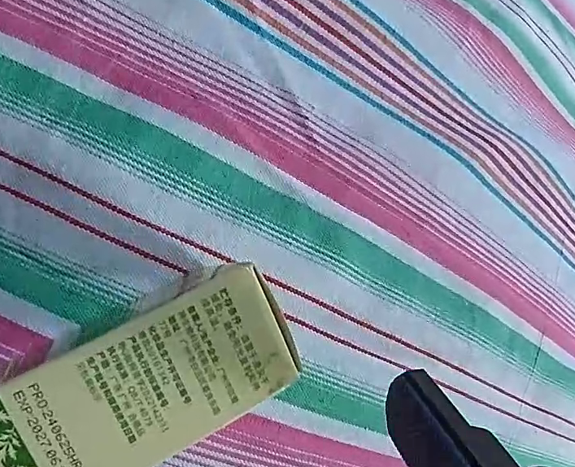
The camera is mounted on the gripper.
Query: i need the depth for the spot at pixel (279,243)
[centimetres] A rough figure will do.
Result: 15 centimetres
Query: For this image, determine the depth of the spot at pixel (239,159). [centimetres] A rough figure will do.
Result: 14 centimetres
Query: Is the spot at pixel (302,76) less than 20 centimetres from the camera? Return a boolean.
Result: true
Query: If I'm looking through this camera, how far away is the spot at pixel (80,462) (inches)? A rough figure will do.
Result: 4 inches
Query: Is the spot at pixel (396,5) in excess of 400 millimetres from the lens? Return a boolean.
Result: false
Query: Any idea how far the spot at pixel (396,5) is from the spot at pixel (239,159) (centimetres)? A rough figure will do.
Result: 10 centimetres
